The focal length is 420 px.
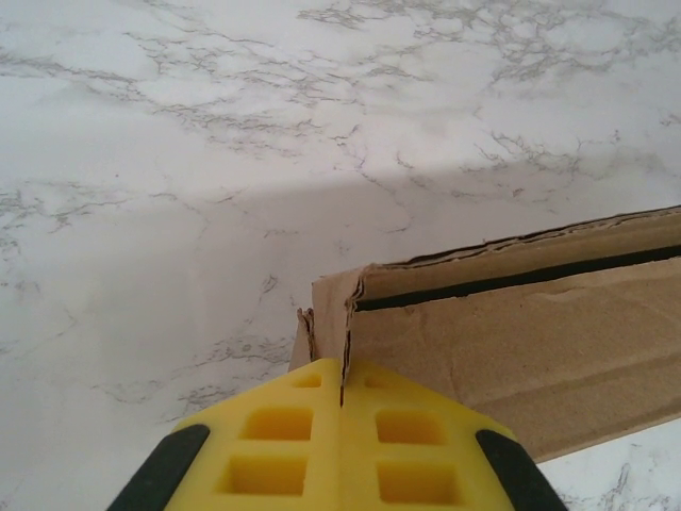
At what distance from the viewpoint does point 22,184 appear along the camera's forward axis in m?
0.274

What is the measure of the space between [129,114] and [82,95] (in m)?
0.038

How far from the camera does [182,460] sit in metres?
0.056

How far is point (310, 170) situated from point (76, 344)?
19.4 centimetres

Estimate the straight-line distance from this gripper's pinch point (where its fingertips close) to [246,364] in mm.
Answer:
173

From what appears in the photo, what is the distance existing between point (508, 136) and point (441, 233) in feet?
0.439

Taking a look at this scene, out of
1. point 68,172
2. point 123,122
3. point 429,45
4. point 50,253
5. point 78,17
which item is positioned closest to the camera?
point 50,253

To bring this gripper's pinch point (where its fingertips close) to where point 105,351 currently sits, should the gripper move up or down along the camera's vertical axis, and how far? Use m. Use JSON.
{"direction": "down", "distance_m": 0.028}

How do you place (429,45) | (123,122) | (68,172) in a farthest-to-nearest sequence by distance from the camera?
(429,45) → (123,122) → (68,172)

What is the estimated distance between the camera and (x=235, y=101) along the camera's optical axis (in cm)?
33.7

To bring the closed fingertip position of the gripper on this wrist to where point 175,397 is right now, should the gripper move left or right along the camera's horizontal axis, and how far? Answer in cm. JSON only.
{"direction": "left", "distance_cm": 9.6}

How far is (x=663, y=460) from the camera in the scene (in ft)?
0.918

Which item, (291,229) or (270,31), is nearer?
(291,229)

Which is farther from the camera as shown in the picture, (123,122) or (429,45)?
(429,45)

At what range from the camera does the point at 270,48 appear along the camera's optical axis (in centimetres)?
37.0

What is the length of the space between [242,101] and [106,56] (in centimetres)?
11.3

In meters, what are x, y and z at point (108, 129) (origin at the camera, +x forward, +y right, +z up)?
(0.303, -0.170, 0.091)

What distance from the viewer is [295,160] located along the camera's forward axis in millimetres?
324

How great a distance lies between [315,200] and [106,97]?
0.585 ft

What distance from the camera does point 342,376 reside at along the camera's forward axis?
0.079 m

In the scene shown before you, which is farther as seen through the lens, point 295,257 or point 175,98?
point 175,98

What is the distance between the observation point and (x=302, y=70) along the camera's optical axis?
366 mm

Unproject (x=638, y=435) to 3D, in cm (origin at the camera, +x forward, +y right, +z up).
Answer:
(28.2, 20.5, -12.5)

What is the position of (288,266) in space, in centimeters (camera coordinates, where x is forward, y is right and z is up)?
(28.6, -3.4, -0.9)

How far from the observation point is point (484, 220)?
33.5 cm

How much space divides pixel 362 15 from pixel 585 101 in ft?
0.806

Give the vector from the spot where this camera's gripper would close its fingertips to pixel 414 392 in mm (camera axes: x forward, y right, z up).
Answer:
(-20, 13, 5)
